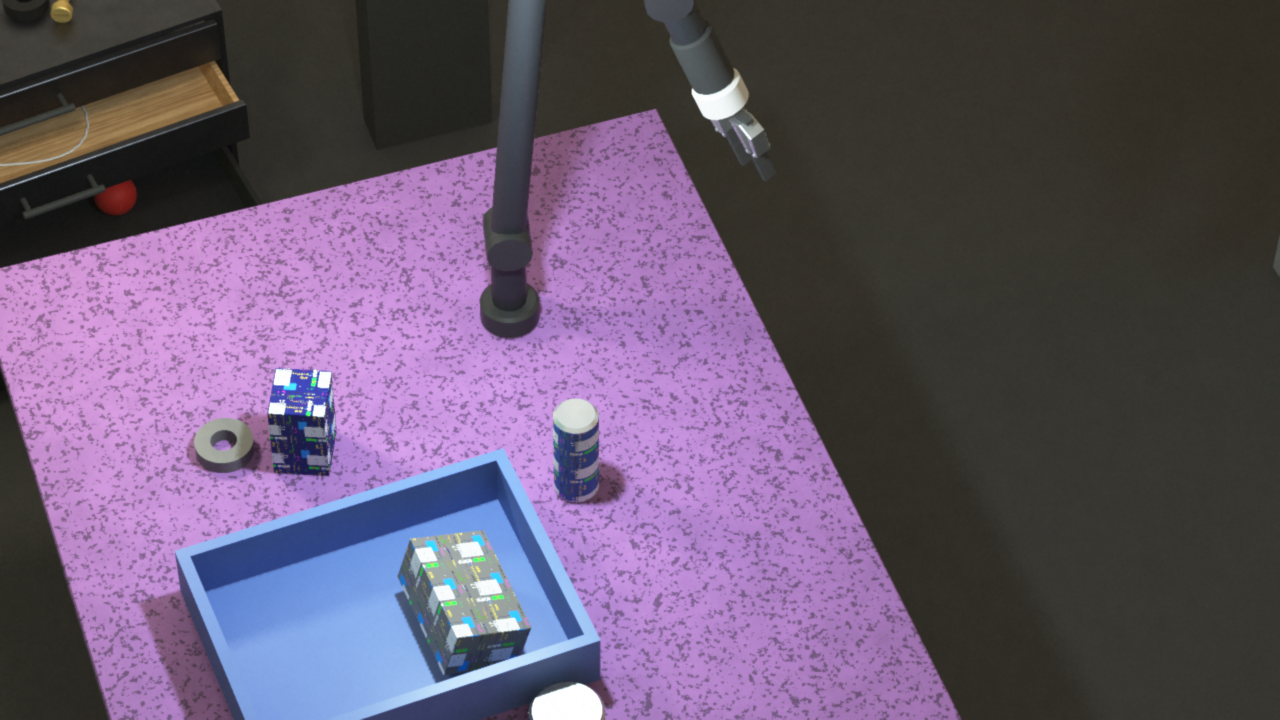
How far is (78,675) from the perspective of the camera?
4751 mm

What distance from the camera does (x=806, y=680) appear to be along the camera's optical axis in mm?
3994

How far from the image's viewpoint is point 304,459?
4162mm

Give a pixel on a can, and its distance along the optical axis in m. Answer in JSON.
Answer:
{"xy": [576, 450], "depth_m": 4.084}

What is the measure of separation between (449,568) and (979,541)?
1.150m

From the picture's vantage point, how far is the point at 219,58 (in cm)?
505.0

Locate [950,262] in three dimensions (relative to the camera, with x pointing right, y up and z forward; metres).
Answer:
(0.462, 0.145, 5.260)

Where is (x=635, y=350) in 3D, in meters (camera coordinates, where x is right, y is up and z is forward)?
(-0.005, 0.012, 4.318)

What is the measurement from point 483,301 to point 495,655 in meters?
0.536

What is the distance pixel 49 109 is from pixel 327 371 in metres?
1.006

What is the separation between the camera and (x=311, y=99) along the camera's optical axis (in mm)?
5476

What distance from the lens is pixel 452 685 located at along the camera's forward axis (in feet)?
12.773

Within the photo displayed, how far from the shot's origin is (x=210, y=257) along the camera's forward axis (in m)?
4.414

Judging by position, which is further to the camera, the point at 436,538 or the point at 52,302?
the point at 52,302

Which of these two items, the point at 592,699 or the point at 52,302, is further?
the point at 52,302

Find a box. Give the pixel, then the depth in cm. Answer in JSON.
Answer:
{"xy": [302, 421], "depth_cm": 411.0}

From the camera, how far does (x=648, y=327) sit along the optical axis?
14.247ft

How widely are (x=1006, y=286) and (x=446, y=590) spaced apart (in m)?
1.520
